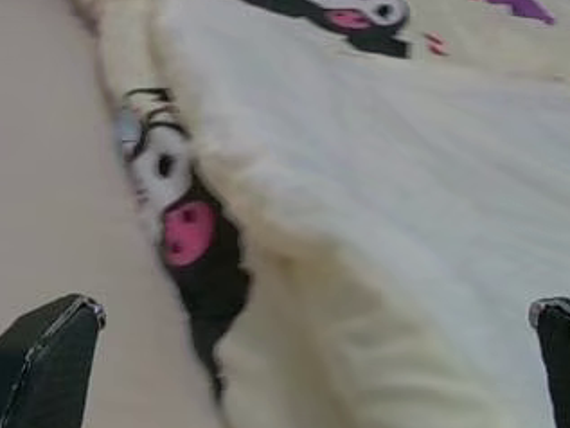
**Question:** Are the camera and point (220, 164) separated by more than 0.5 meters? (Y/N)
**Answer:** N.

